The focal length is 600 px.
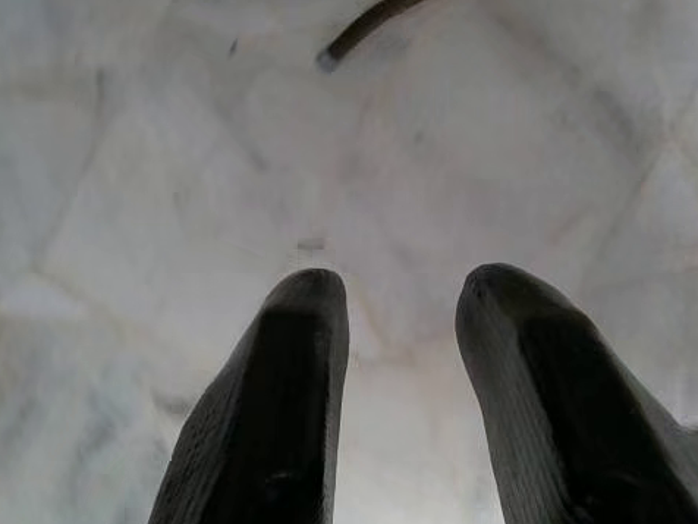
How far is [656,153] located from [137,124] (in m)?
0.66

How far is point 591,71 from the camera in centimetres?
67.0

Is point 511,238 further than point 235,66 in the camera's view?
No

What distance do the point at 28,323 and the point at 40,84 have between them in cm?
33.8

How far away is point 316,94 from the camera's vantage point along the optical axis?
768 millimetres

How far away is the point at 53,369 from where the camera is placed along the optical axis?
0.82 meters

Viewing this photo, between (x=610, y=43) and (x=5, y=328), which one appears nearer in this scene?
(x=610, y=43)

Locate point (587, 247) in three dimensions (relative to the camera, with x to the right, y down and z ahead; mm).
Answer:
(261, -16, 651)

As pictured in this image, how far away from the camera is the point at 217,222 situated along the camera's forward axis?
781 millimetres

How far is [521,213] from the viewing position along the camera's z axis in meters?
0.67

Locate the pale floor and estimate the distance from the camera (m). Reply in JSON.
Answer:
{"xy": [112, 190], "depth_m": 0.824}

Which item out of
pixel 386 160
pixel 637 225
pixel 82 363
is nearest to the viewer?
pixel 637 225

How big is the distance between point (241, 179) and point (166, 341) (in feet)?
0.75

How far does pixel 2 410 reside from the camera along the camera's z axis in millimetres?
837

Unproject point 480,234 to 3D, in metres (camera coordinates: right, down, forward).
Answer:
(0.149, -0.032, 0.679)

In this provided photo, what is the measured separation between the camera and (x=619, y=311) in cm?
63.7

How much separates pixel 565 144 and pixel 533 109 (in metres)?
0.06

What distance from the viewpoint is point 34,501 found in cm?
81.5
